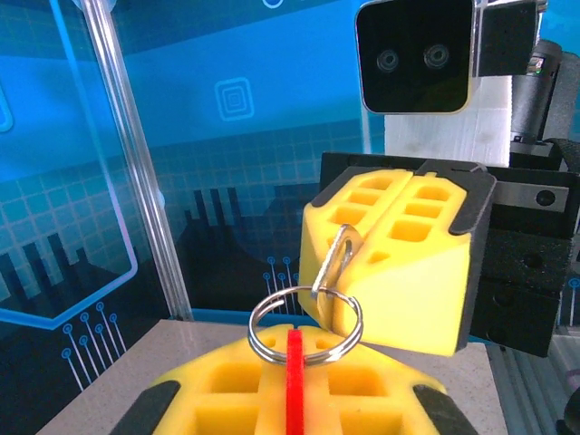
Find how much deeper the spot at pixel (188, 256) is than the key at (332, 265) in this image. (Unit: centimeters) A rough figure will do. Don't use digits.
Seventy-seven centimetres
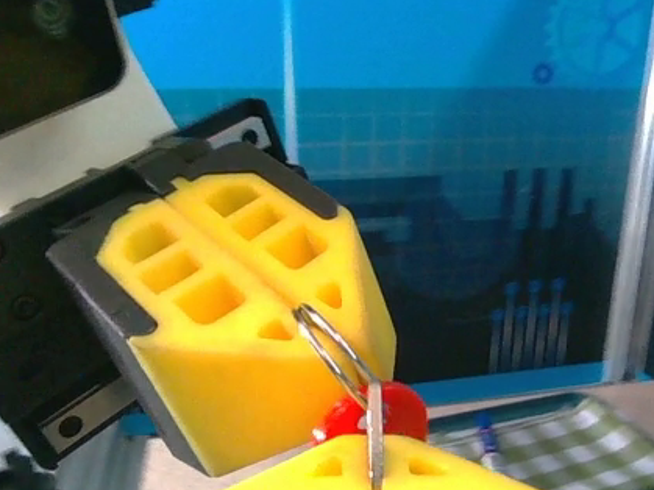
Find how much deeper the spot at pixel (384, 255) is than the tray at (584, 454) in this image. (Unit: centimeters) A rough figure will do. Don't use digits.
Thirteen centimetres
